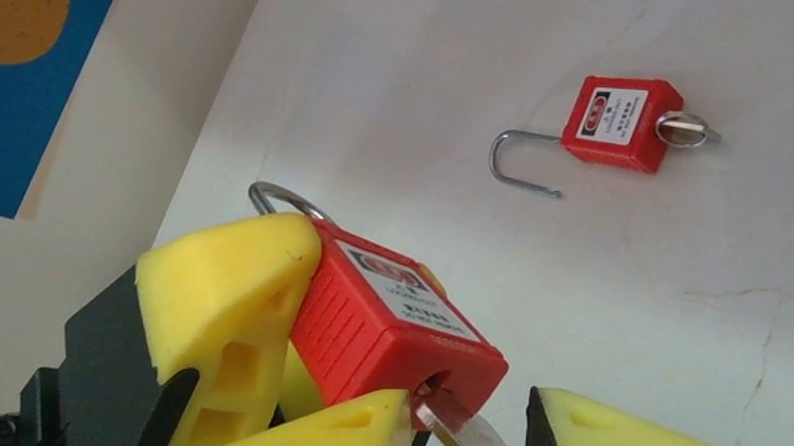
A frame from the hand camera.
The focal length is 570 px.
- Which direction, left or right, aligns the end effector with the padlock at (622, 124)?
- right
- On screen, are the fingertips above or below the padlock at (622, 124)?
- below
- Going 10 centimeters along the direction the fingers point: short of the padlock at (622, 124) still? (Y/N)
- Y
